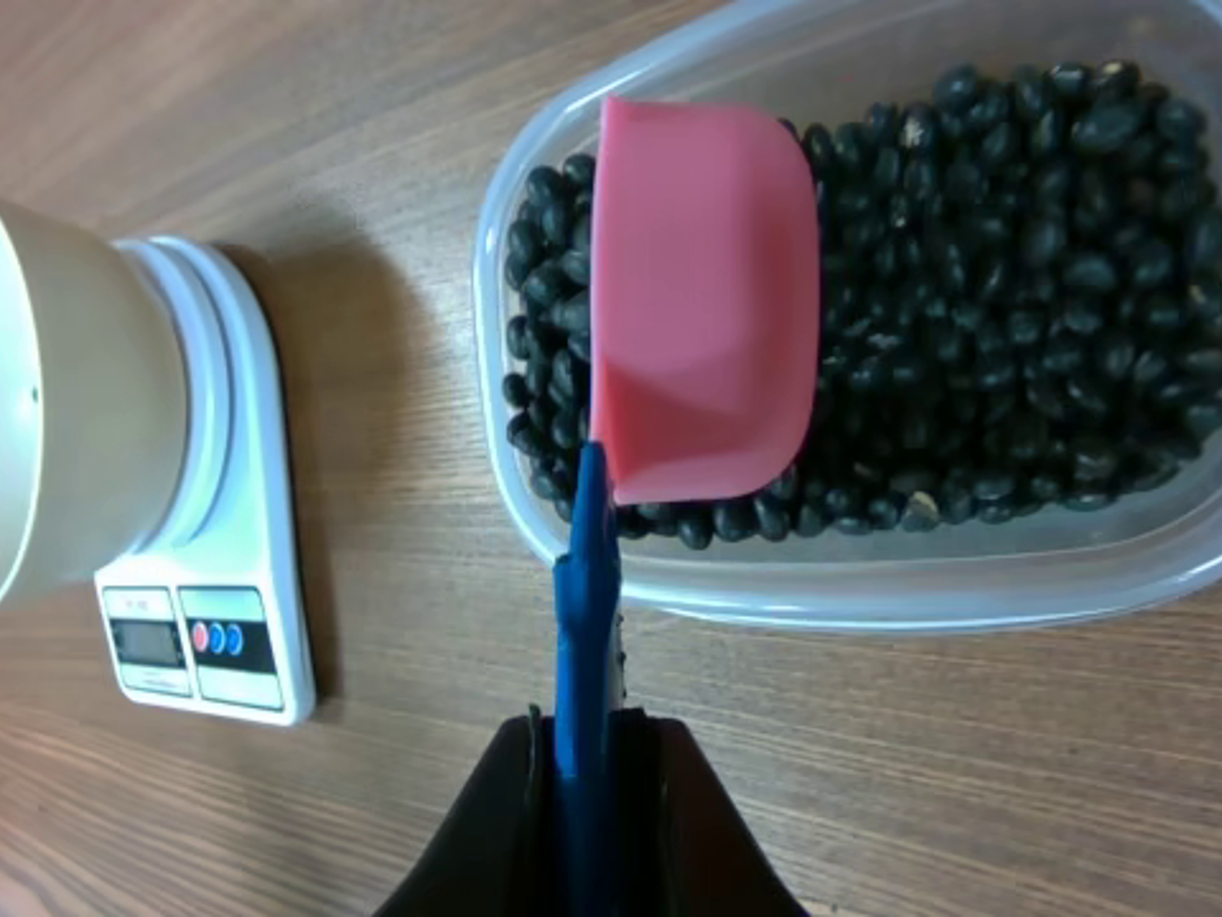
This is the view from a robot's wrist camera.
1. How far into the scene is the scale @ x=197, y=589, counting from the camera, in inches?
14.5 in
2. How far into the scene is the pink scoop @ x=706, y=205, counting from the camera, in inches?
5.1 in
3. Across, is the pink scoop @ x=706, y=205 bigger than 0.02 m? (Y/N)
Y
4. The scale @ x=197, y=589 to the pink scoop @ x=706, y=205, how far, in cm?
32.4 cm
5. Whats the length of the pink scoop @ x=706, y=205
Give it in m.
0.063 m
